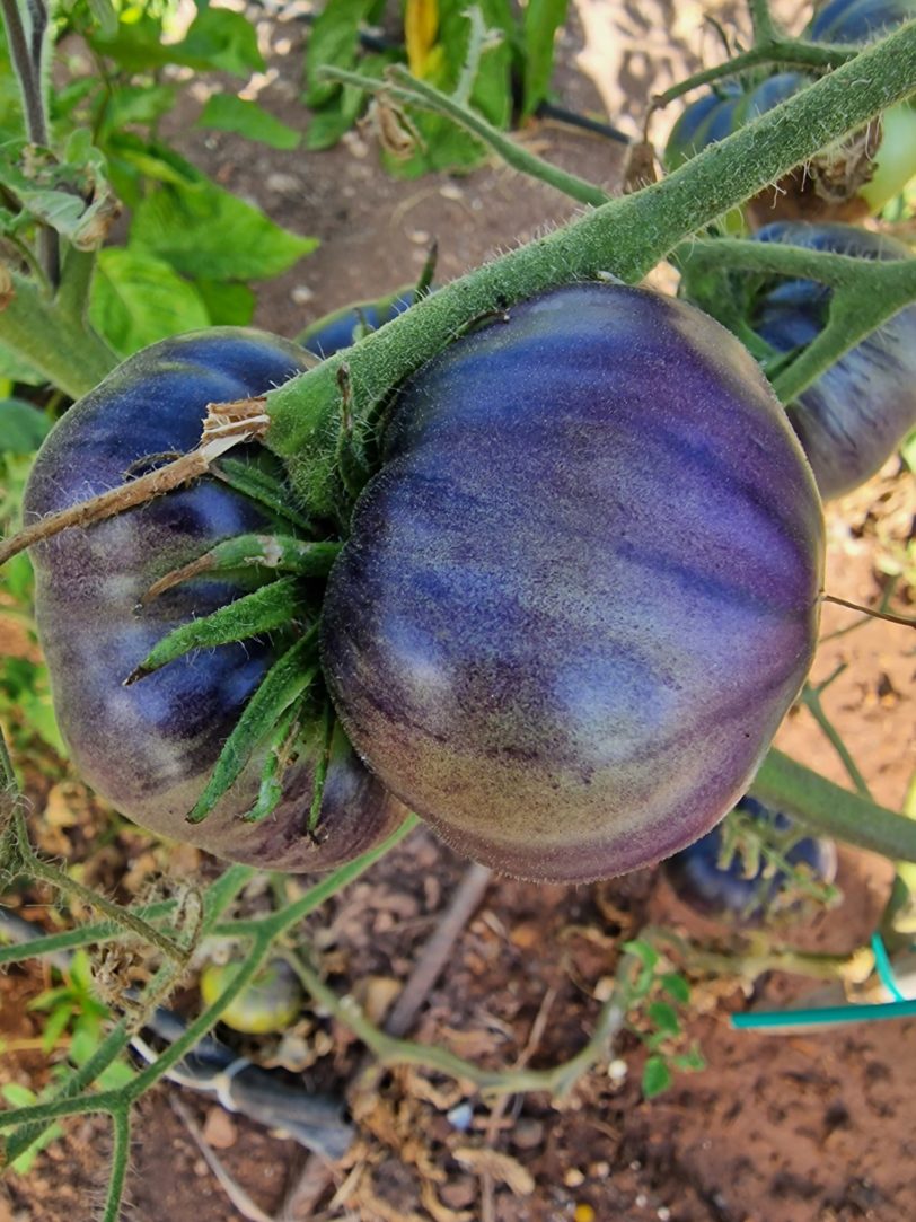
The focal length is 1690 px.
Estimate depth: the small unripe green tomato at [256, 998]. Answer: About 43.1 cm
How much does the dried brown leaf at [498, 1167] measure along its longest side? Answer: About 2.2 cm
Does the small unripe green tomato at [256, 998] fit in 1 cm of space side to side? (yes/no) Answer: No
